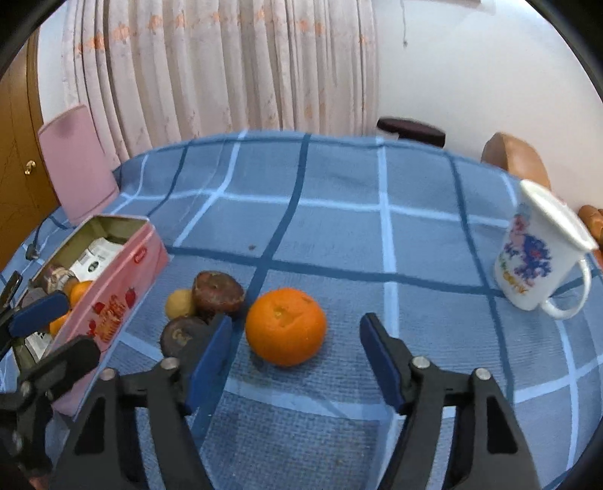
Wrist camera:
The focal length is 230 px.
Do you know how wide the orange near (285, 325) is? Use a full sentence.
The real-world width of the orange near (285, 325) is close to 4.4cm.
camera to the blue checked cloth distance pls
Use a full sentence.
The blue checked cloth lies at roughly 21.4cm from the camera.
